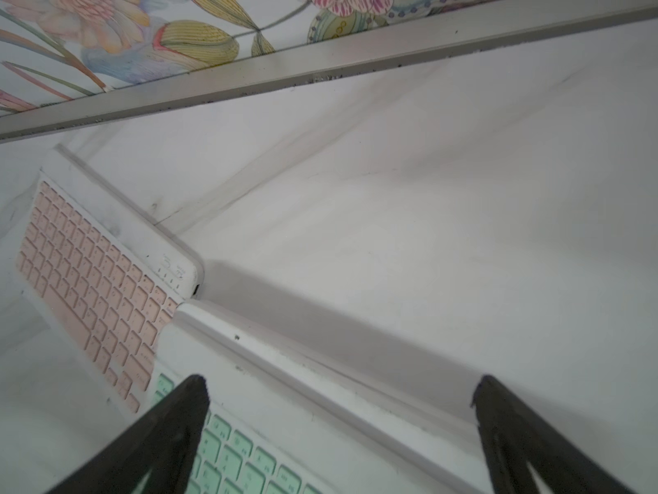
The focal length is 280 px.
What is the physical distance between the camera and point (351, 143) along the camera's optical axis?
17.6 centimetres

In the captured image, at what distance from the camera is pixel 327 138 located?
18.3 centimetres

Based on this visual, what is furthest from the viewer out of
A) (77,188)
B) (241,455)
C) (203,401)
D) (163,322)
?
(77,188)

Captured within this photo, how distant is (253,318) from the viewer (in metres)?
0.198

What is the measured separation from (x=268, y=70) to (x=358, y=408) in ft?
0.740

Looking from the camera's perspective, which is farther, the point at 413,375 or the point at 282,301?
the point at 282,301

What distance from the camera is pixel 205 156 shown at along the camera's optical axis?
0.731 feet

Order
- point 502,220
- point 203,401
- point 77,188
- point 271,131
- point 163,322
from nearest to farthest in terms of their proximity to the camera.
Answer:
point 203,401 → point 502,220 → point 271,131 → point 163,322 → point 77,188

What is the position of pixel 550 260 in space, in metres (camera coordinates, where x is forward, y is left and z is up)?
(0.134, -0.111, -0.006)

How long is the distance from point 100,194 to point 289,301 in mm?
216

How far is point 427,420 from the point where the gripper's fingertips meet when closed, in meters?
0.064

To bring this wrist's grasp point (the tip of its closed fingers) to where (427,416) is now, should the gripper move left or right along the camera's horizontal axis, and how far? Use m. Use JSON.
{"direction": "right", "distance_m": 0.045}

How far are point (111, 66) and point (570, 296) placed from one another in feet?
1.313

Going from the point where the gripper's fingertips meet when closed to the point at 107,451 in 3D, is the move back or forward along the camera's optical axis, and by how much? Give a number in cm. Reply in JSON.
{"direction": "back", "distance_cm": 2.9}

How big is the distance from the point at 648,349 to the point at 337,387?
0.470 feet

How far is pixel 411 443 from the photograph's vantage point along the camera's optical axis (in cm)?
12.8

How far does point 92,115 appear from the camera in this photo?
0.296 metres

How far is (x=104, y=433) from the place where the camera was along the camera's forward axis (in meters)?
0.259

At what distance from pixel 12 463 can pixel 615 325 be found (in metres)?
0.538

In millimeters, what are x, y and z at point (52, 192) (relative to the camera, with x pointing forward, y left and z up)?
(295, 286, 53)

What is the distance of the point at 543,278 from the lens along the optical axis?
0.443 feet

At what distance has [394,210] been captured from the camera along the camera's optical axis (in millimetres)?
164

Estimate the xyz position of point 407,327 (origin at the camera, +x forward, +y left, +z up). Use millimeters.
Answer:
(159, -45, -43)

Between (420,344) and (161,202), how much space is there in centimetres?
22.8

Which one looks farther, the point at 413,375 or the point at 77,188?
the point at 77,188

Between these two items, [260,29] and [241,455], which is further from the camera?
[260,29]

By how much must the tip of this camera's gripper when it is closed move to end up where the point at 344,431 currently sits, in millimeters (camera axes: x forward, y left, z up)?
(44, -4, -38)
